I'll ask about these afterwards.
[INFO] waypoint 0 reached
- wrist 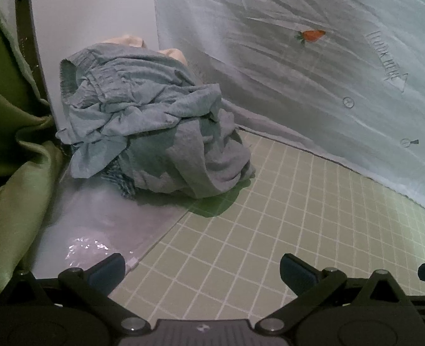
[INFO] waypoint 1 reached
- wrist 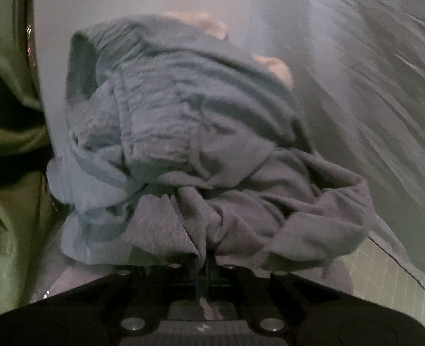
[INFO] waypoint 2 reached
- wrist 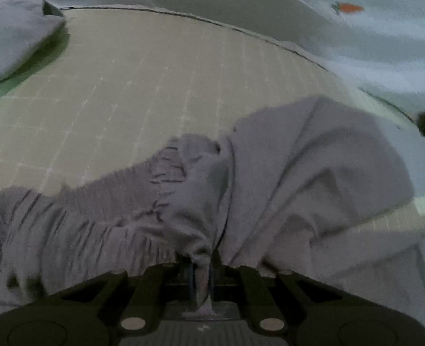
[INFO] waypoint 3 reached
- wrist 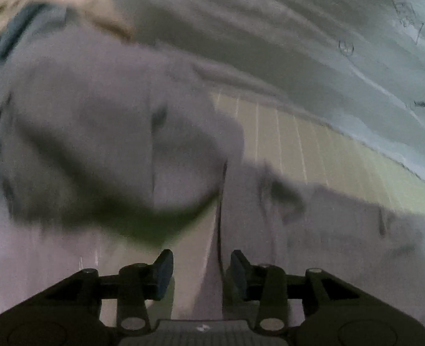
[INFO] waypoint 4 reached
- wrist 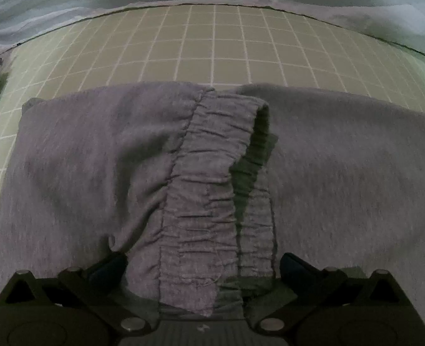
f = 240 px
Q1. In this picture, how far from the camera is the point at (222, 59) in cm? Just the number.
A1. 23.5

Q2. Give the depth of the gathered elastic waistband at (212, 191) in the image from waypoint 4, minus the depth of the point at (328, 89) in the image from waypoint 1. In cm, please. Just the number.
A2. -24.7

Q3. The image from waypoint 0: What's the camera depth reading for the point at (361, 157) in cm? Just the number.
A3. 52.2

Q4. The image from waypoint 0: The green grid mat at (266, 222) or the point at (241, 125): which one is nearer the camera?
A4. green grid mat at (266, 222)

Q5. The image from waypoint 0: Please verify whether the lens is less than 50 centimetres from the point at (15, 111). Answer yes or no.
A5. Yes.

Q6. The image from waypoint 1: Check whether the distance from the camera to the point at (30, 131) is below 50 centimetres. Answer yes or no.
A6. Yes.

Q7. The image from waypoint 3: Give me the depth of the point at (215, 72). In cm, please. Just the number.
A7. 42.5

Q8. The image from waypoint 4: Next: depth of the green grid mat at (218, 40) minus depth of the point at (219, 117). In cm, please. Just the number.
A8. 12.7

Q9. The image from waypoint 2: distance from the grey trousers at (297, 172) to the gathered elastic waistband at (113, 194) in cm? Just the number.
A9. 16.1

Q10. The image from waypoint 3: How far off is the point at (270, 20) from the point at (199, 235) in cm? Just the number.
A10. 35.3

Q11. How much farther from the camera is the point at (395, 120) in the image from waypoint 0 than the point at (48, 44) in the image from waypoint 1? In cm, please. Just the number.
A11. 21.9

